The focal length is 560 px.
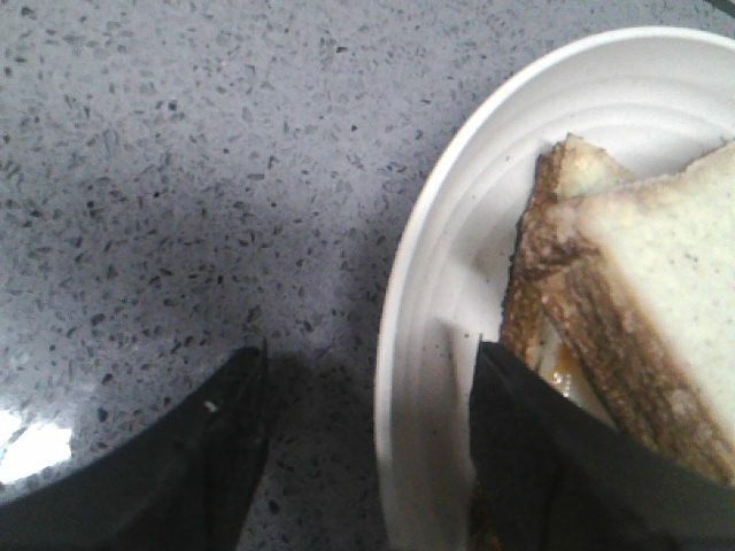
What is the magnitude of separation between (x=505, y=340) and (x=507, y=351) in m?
0.035

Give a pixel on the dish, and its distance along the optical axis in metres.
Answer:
[432, 344], 0.138 metres

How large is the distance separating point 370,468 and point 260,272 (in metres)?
0.053

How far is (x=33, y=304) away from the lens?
4.53 inches

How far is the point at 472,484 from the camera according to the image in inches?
5.36

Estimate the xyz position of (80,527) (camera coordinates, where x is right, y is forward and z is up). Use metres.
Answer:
(-0.030, 0.060, -0.029)

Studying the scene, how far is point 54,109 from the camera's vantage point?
0.122m

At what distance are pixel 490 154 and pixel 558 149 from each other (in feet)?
0.059

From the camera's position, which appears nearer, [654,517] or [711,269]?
[654,517]

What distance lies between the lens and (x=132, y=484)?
0.068 m

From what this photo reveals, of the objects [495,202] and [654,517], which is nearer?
[654,517]

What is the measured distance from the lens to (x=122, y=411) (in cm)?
11.7

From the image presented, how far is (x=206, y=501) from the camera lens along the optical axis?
80 millimetres

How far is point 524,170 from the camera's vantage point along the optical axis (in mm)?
153

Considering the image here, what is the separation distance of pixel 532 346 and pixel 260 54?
97 millimetres

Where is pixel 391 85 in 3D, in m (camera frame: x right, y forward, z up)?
(0.006, 0.151, 0.044)

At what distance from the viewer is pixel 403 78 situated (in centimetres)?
15.3

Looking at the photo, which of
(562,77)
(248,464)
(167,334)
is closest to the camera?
(248,464)
